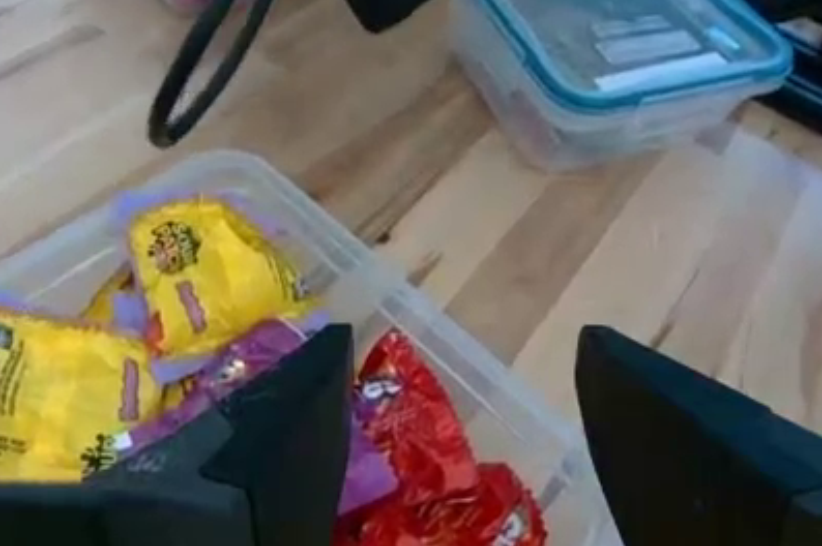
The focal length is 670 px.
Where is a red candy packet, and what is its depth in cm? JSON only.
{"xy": [404, 406], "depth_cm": 26.0}
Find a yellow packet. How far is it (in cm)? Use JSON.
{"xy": [54, 389], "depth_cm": 24.8}
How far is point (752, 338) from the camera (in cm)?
40.3
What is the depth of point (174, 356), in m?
0.271
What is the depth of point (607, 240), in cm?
42.9
